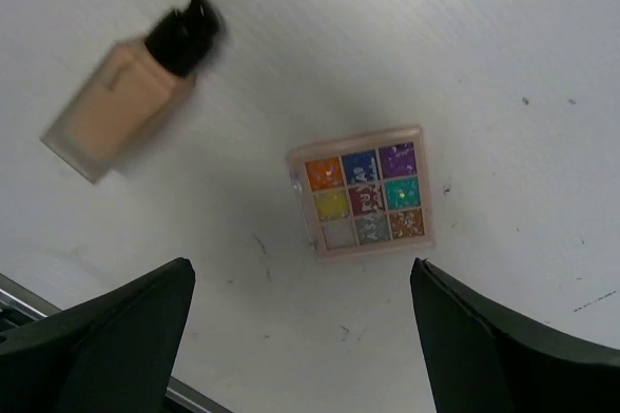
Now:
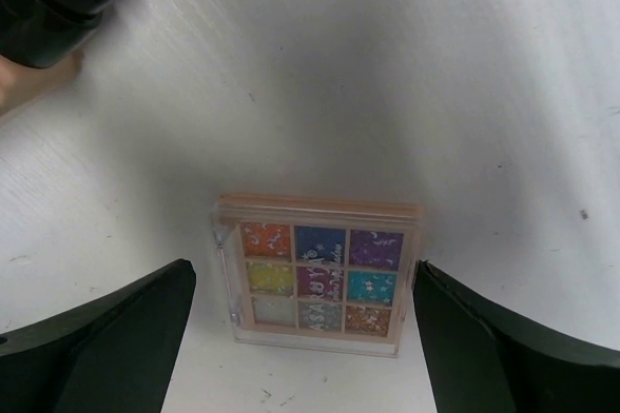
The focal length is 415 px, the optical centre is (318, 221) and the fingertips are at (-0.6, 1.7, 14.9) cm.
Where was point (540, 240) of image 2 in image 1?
[505, 129]
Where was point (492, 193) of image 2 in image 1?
[462, 101]
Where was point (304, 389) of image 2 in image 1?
[373, 315]
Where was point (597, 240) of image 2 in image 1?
[542, 118]
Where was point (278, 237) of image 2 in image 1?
[332, 169]
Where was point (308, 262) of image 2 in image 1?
[355, 183]
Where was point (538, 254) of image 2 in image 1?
[508, 140]
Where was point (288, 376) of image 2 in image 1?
[359, 303]
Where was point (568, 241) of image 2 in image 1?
[524, 124]
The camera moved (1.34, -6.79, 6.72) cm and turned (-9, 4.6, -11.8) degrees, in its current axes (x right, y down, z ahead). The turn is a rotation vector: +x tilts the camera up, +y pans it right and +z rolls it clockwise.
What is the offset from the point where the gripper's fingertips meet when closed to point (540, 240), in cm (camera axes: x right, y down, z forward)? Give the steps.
Match in image 1: (505, 129)
Lens distortion: small
With the camera's turn undone = (505, 129) rotated by (9, -4.6, 11.8) degrees = (494, 101)
Parallax in y = 101 - 240 = -139 px
Pixels from centre = 101 - 221 = -120 px
Depth = (focal length * move down - pixels from centre * move ahead) / parallax = (415 * (-6.79) - (-120) * 6.72) / (-139) = (-2817.85 - (-806.4)) / (-139) = -2011.45 / (-139) = 14.5 cm
Right of the camera = (x - centre x) * depth / focal length = (540 - 318) * 14.5 / 415 = 7.8 cm
Down from the camera = (y - centre y) * depth / focal length = (240 - 221) * 14.5 / 415 = 0.7 cm
From the fingertips = (right, down, depth) - fingertips = (7.8, 0.7, 14.5) - (-0.6, 1.7, 14.9) = (8.4, -1.0, -0.4) cm
Between the fingers? no
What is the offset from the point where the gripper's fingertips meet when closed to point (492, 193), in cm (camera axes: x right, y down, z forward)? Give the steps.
Match in image 1: (462, 101)
Lens distortion: small
With the camera's turn undone = (462, 101) rotated by (9, -4.6, 11.8) degrees = (461, 62)
Parallax in y = 62 - 193 = -131 px
Pixels from centre = 62 - 221 = -159 px
Depth = (focal length * move down - pixels from centre * move ahead) / parallax = (415 * (-6.79) - (-159) * 6.72) / (-131) = (-2817.85 - (-1068.48)) / (-131) = -1749.37 / (-131) = 13.4 cm
Right of the camera = (x - centre x) * depth / focal length = (492 - 318) * 13.4 / 415 = 5.6 cm
Down from the camera = (y - centre y) * depth / focal length = (193 - 221) * 13.4 / 415 = -0.9 cm
From the fingertips = (right, down, depth) - fingertips = (5.6, -0.9, 13.4) - (-0.6, 1.7, 14.9) = (6.2, -2.6, -1.5) cm
Between the fingers? no
